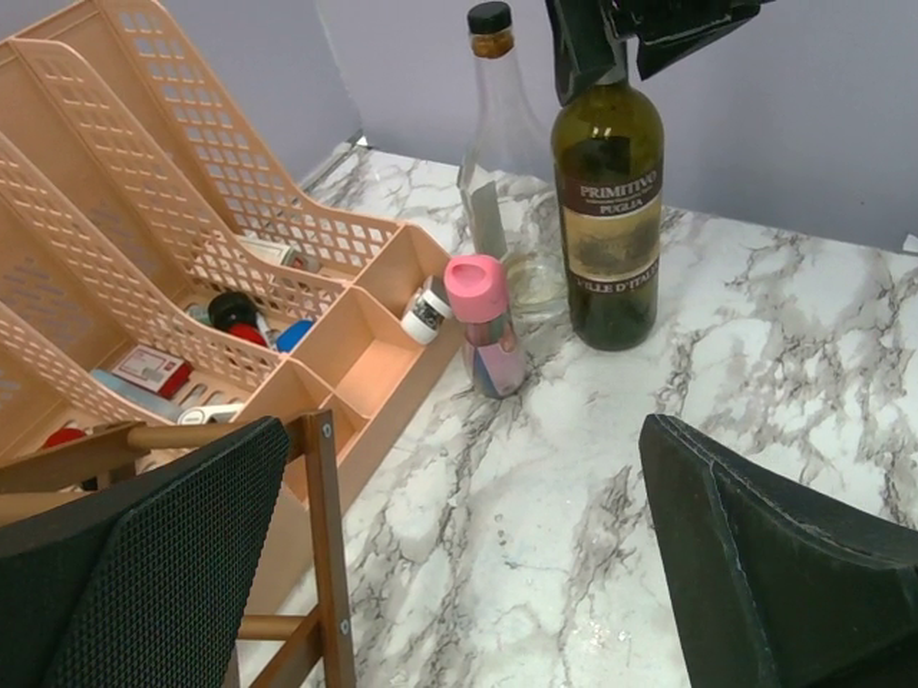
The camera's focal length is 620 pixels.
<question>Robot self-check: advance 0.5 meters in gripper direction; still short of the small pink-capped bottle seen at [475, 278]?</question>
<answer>No</answer>
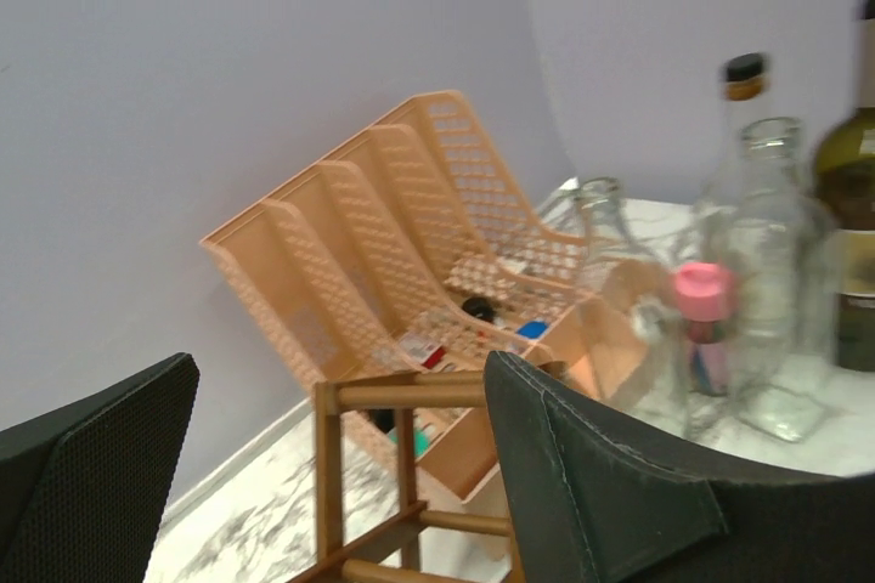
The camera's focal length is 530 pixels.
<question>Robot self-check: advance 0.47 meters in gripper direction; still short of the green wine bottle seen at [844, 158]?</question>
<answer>No</answer>
